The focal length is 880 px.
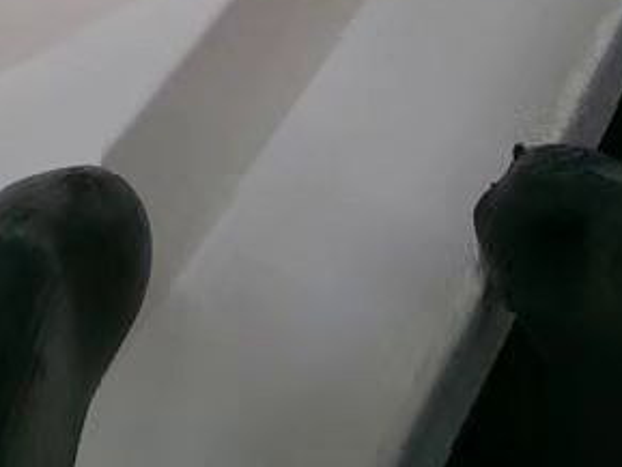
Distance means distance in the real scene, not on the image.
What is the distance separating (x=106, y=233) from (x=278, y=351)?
0.033m

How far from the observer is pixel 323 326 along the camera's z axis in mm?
113

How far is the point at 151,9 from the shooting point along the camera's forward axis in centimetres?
16.0

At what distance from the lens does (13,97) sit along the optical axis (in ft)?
0.501

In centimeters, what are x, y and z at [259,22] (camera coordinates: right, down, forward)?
(-0.8, -3.3, 13.6)

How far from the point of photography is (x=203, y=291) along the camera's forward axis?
12.9 cm

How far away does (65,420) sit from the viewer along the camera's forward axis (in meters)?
0.075

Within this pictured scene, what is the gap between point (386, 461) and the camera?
0.300 ft

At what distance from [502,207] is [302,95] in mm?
54

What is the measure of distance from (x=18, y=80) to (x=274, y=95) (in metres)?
0.050

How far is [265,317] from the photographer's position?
0.390 ft

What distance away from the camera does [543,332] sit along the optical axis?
0.094 meters

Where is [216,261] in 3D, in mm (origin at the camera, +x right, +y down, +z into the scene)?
(-14, 4, 132)

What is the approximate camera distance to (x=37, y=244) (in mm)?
73

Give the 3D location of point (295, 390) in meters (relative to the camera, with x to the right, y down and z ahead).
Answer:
(-0.002, 0.018, 0.105)

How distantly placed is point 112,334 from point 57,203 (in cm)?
1.7
